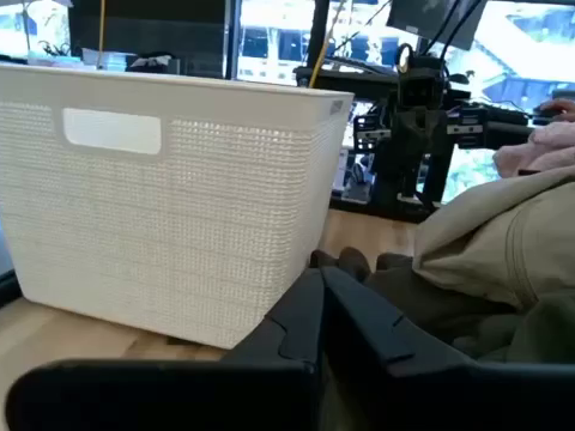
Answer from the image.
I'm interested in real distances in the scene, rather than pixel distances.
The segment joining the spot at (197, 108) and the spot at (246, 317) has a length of 6.8 in.
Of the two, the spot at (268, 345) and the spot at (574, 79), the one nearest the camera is the spot at (268, 345).
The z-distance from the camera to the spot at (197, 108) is 10.4 in.
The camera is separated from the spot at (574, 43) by 113.7 in.
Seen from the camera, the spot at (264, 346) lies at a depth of 2.5 in.
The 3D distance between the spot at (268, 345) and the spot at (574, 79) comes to 147.0 in.
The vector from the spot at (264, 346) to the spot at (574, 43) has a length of 147.5 in.
